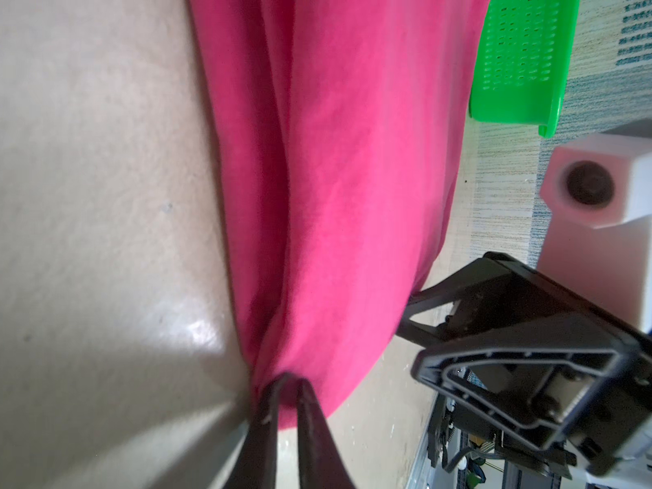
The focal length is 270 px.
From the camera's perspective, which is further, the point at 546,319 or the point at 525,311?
the point at 525,311

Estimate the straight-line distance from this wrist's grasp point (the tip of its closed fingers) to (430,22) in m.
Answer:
0.145

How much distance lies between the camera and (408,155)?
0.125 m

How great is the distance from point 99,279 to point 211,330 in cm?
3.3

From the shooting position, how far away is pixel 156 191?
2.22 inches

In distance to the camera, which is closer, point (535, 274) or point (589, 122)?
point (535, 274)

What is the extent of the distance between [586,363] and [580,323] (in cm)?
1.7

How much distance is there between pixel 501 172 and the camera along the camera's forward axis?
2.054 ft

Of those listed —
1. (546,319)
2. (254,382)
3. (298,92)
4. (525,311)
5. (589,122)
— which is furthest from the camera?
(589,122)

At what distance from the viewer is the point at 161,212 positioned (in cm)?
5.8

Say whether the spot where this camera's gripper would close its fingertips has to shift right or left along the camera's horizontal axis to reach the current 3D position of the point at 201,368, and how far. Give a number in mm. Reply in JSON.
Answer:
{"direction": "left", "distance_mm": 22}

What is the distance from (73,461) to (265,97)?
0.280ft

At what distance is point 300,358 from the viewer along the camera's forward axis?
0.306 feet

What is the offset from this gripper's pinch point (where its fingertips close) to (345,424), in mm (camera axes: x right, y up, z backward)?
(24, -48, -69)

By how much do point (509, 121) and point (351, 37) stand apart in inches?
17.99

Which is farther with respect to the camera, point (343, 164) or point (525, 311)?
point (525, 311)

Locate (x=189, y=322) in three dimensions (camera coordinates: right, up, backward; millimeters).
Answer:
(-37, -20, -69)

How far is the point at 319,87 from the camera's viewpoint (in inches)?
2.44

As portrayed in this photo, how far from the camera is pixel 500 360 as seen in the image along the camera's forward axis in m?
0.147

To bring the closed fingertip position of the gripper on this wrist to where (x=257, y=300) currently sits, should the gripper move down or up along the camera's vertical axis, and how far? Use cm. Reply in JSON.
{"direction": "up", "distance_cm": 3.2}

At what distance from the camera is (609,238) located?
0.156 meters

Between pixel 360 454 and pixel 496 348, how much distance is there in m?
0.112

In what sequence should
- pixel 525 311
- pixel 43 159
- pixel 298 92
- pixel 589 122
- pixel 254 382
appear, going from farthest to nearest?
pixel 589 122
pixel 525 311
pixel 254 382
pixel 298 92
pixel 43 159

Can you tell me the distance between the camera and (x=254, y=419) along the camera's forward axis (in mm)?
74

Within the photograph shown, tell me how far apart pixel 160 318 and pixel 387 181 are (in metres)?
0.085

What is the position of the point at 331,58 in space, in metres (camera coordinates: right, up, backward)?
(0.001, 0.039, -0.061)

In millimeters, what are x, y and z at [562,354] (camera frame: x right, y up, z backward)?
(108, -47, -145)
